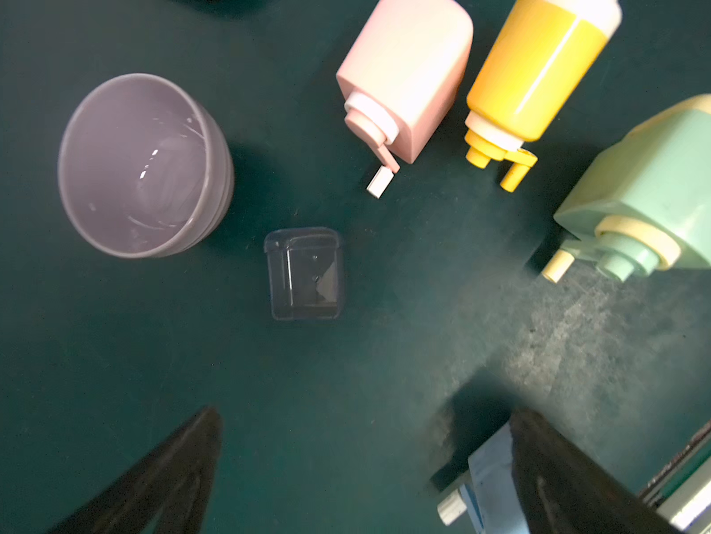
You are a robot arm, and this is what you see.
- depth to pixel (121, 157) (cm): 23.1
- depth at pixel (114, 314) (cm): 27.9
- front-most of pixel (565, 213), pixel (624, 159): pixel (624, 159)
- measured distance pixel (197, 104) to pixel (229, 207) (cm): 8.5
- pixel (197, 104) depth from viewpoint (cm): 18.6
